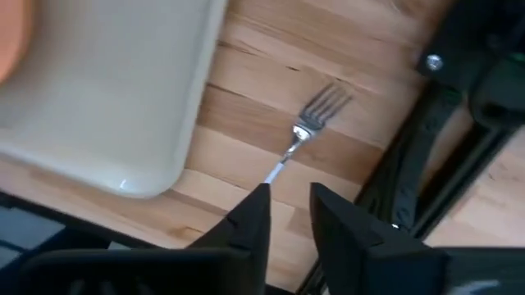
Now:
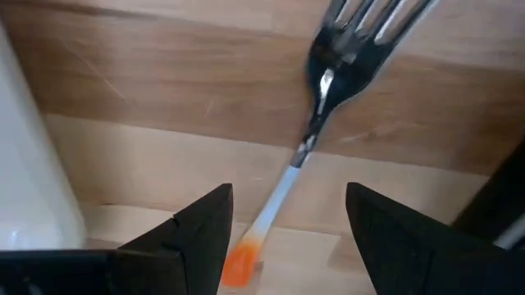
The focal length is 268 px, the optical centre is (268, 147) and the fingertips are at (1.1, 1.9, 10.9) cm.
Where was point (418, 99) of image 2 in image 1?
[333, 146]
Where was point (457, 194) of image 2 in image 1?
[349, 193]
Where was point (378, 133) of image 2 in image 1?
[317, 157]
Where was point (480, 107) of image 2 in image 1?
[357, 154]
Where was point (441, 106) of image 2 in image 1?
[342, 150]
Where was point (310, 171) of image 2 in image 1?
[288, 167]
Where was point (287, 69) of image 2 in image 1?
[285, 124]
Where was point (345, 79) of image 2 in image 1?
[307, 132]
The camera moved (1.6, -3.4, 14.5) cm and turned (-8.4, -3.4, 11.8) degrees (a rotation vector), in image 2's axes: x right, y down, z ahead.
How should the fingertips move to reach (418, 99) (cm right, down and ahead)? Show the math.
Match in image 1: (333, 146)
Lens distortion: small
Corrected for the turn = (333, 146) rotated by (8.4, 3.4, -11.8) degrees = (345, 91)
Disparity in x = 345 - 418 = -73 px
Pixels from centre = 345 - 268 = 77 px
Depth = (focal length · move right - pixels from centre · move ahead) / disparity = (268 · 1.6 - 77 · 14.5) / (-73) = (428.8 - 1116.5) / (-73) = -687.7 / (-73) = 9.4 cm
Right of the camera = (x - centre x) · depth / focal length = (418 - 268) · 9.4 / 268 = 5.3 cm
Down from the camera = (y - centre y) · depth / focal length = (99 - 147) · 9.4 / 268 = -1.7 cm
Offset = (right, down, depth) - fingertips = (5.3, -1.7, 9.4) - (1.1, 1.9, 10.9) = (4.2, -3.6, -1.5) cm
Between the fingers? no
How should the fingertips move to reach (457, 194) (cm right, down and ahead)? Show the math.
Match in image 1: (349, 193)
Lens distortion: small
Corrected for the turn = (349, 193) rotated by (8.4, 3.4, -11.8) degrees = (370, 135)
Disparity in x = 370 - 457 = -87 px
Pixels from centre = 370 - 268 = 102 px
Depth = (focal length · move right - pixels from centre · move ahead) / disparity = (268 · 1.6 - 102 · 14.5) / (-87) = (428.8 - 1479) / (-87) = -1050.2 / (-87) = 12.1 cm
Right of the camera ≈ 8.7 cm
Down from the camera ≈ 2.2 cm
Offset = (right, down, depth) - fingertips = (8.7, 2.2, 12.1) - (1.1, 1.9, 10.9) = (7.6, 0.3, 1.2) cm
Between the fingers? no
